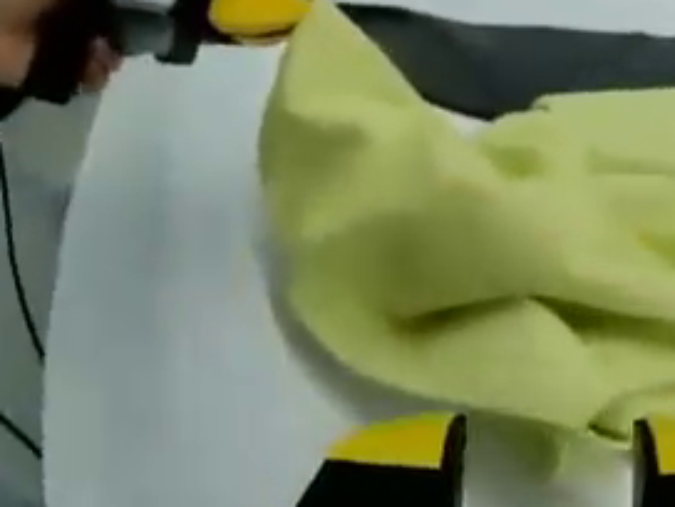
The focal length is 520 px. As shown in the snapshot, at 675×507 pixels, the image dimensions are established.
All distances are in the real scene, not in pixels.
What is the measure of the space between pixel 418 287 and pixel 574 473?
0.080 metres

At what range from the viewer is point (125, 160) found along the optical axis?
436 mm

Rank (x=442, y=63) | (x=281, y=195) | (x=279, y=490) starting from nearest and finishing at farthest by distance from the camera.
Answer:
(x=279, y=490) → (x=281, y=195) → (x=442, y=63)

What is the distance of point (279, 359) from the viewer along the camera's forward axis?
22.1 cm

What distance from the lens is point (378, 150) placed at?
7.29 inches

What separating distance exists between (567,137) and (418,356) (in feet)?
0.447

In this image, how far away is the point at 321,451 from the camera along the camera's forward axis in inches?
7.22

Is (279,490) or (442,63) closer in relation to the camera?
(279,490)

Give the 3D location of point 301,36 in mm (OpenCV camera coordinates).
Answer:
(-20, -90, 212)

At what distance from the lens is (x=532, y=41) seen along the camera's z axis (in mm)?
354

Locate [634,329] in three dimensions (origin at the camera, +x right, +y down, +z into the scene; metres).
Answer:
(0.093, 0.027, 0.149)

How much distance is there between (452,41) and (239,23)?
23.2cm

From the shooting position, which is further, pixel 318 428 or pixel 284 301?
pixel 284 301

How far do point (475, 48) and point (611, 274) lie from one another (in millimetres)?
276

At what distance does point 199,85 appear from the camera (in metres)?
0.507

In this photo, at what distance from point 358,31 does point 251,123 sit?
7.84 inches

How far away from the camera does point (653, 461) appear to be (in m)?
0.078

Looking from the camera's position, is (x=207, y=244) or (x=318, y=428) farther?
(x=207, y=244)

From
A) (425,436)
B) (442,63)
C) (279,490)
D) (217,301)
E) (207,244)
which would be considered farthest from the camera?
(442,63)

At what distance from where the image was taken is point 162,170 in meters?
0.392

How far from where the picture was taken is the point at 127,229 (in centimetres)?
34.7

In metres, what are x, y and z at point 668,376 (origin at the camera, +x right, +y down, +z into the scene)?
(0.100, 0.043, 0.139)

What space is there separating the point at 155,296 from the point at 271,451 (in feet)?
0.420
